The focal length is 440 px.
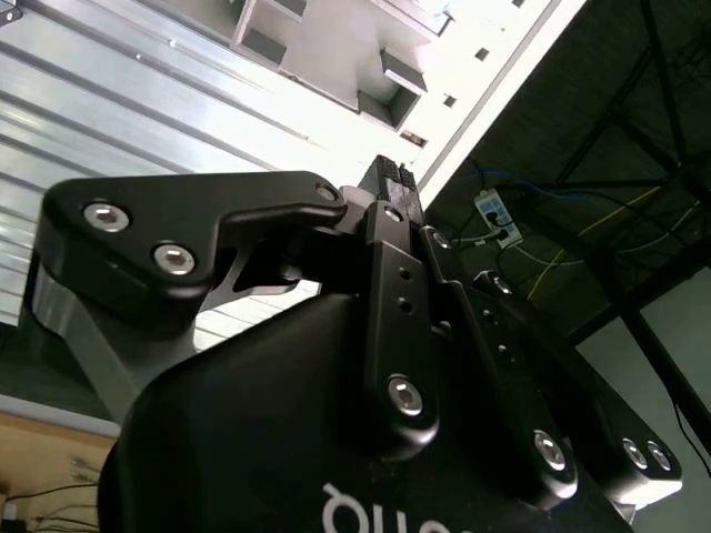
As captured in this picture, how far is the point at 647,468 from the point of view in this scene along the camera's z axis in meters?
0.09

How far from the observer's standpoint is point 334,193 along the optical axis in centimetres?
12.3

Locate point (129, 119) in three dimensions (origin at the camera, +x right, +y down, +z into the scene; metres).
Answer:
(-0.180, -0.117, 0.351)

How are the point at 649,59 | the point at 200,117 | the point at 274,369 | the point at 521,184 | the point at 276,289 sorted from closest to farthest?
the point at 274,369, the point at 276,289, the point at 200,117, the point at 649,59, the point at 521,184

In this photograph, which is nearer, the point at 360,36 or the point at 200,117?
the point at 360,36

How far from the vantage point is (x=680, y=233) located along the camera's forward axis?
1435mm

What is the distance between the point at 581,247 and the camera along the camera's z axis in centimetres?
142.3

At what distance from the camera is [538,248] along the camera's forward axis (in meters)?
1.49

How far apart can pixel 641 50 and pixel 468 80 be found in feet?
3.52

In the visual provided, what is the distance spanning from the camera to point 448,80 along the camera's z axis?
332 mm

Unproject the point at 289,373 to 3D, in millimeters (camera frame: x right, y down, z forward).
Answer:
(-10, 18, 72)

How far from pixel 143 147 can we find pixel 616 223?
1.46 metres

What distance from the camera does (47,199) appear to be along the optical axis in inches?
2.84

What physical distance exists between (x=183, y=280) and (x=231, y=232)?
2.3 centimetres

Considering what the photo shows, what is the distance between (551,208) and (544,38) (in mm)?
1161

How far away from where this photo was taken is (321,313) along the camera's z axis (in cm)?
8.7

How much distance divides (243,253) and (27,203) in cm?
41.1

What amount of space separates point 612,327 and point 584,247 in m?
0.42

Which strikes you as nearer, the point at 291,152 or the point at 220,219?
the point at 220,219

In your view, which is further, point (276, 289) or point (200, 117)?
point (200, 117)

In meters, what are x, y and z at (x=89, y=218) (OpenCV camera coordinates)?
(-0.044, -0.008, 0.073)

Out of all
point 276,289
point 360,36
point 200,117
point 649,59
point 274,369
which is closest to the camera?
point 274,369

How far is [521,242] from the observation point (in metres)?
1.48
